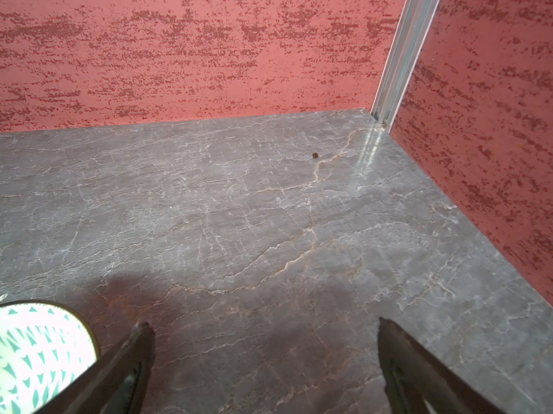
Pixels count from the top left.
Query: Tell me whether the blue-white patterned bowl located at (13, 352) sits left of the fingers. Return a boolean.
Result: True
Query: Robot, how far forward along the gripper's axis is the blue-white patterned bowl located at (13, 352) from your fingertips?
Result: 2.2 cm.
